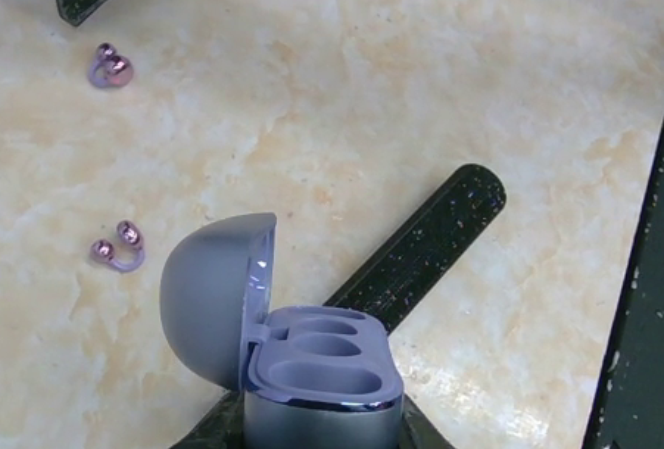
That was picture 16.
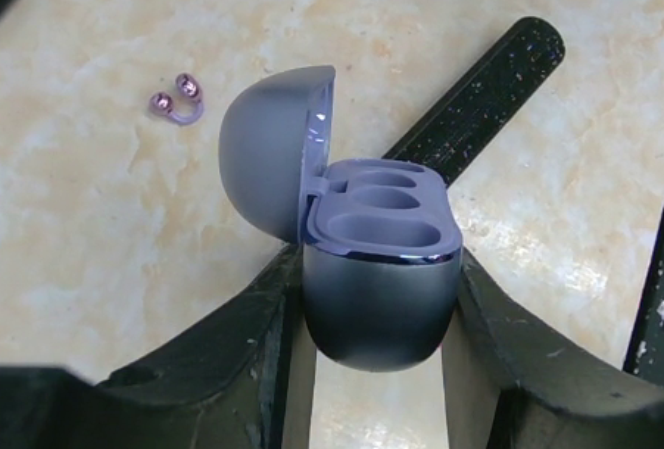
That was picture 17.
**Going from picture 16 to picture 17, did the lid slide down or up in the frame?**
Up

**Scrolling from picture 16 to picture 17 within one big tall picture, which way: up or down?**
Down

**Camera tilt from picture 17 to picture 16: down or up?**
Up

